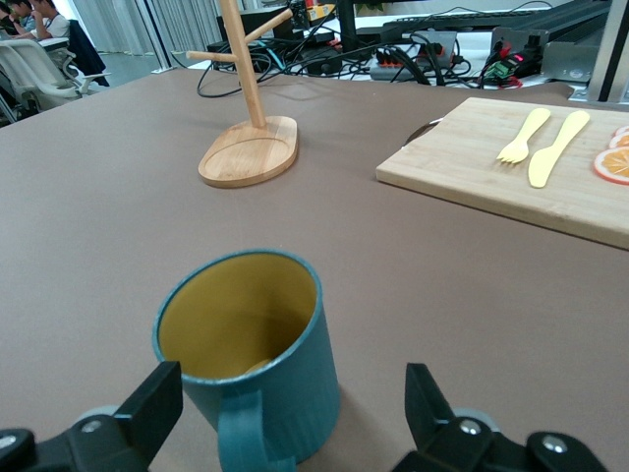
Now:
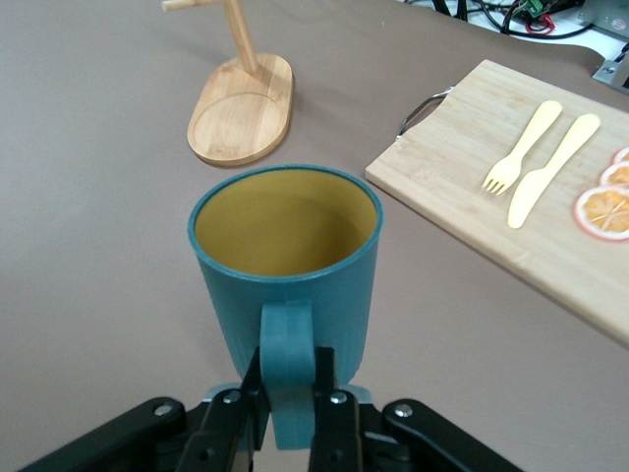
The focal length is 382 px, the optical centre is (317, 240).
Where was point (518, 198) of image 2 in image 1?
[534, 167]
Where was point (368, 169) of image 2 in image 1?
[379, 168]
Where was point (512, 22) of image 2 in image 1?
[485, 85]
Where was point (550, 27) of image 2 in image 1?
[518, 85]
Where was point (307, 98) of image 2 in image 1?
[312, 139]
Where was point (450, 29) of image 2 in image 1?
[434, 91]
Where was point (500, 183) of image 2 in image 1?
[512, 158]
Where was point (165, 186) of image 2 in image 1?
[173, 207]
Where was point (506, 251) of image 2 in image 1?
[537, 204]
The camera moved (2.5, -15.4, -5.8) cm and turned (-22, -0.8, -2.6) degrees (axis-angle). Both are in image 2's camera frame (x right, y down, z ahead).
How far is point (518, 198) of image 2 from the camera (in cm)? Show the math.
Match in image 1: (534, 167)
Lens distortion: small
Without the rotation = (534, 167) rotated by (22, 0.8, 2.6) degrees = (585, 5)
Shift in y = 5 − 198 = -193 px
Pixels from centre = 5 − 240 = -235 px
Depth = (focal length × move down − pixels from centre × move ahead) / shift = (382 × (-15.4) − (-235) × (-5.8)) / (-193) = (-5882.8 − 1363) / (-193) = -7245.8 / (-193) = 37.5 cm
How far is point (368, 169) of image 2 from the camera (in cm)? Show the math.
Match in image 1: (379, 168)
Lens distortion: small
Without the rotation = (379, 168) rotated by (22, 0.8, 2.6) degrees = (403, -2)
Shift in y = -2 − 169 = -171 px
Pixels from centre = -2 − 240 = -242 px
Depth = (focal length × move down − pixels from centre × move ahead) / shift = (382 × (-15.4) − (-242) × (-5.8)) / (-171) = (-5882.8 − 1403.6) / (-171) = -7286.4 / (-171) = 42.6 cm
